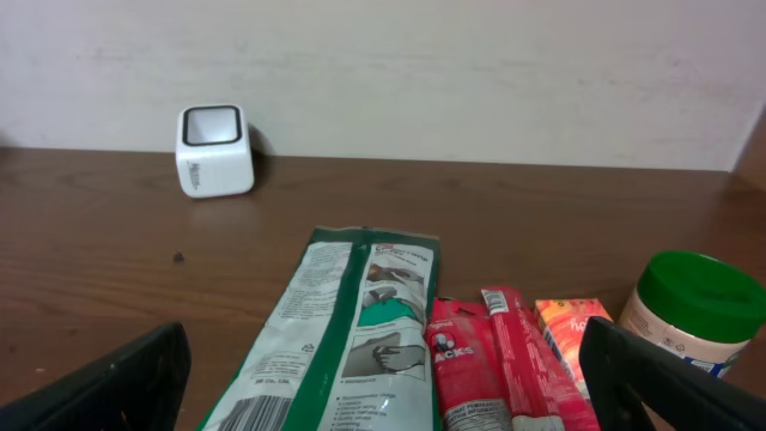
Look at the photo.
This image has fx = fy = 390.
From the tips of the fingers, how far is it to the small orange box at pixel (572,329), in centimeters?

approx. 24.5 cm

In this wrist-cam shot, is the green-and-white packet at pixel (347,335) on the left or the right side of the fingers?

left

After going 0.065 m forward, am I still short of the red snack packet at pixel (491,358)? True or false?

true

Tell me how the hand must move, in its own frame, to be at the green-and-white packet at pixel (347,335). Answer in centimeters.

left: 2.3 cm, down: 11.5 cm and forward: 13.5 cm

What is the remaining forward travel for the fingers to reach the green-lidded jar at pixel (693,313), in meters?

approx. 0.123 m

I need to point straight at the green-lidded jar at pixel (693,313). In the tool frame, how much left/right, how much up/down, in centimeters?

right: 19.6 cm and down: 8.5 cm

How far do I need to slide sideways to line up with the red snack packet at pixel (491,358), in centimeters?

right: 7.5 cm

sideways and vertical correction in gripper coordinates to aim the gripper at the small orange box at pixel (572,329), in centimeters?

right: 14.3 cm and down: 12.6 cm

